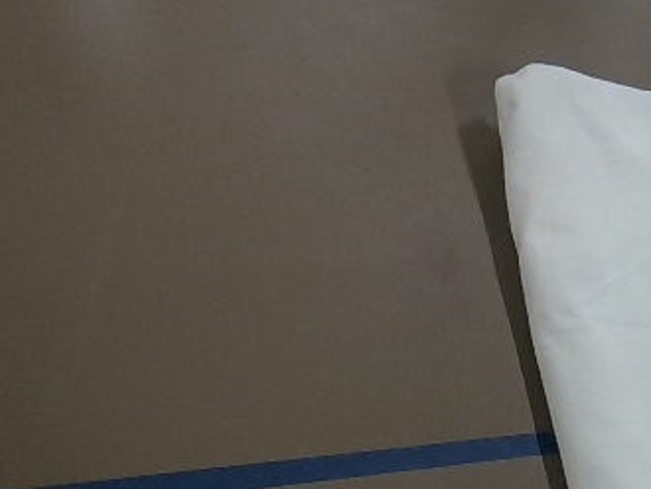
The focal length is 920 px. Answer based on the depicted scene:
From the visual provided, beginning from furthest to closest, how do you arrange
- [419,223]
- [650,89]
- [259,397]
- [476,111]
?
[650,89] > [476,111] > [419,223] > [259,397]

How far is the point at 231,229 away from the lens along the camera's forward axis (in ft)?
1.305

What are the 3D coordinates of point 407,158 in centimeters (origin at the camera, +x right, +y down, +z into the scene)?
(3.9, -4.1, 44.1)

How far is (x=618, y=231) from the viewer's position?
0.448 metres

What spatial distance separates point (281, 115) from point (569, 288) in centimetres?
15.7

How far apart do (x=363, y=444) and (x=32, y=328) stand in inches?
5.40

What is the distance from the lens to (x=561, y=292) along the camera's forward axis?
1.391 feet

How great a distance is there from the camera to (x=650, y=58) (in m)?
0.521

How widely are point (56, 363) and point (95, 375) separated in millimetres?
15

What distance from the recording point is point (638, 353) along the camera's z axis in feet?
1.397

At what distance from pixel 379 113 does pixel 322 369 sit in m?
0.134

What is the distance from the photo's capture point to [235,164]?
0.411 meters

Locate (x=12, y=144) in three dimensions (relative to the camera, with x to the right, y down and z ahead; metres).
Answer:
(-0.125, -0.040, 0.384)

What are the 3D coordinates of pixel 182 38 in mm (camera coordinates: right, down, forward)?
(-64, -93, 428)

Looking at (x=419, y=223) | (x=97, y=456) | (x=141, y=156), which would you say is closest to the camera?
(x=97, y=456)

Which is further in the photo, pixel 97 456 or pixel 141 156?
pixel 141 156

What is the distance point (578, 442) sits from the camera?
1.304ft

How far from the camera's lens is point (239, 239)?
0.397 m

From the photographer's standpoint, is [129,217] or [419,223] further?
[419,223]

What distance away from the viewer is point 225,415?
365mm

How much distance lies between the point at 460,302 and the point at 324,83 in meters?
0.123

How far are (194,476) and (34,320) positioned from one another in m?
0.085

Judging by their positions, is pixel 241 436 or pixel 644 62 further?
pixel 644 62
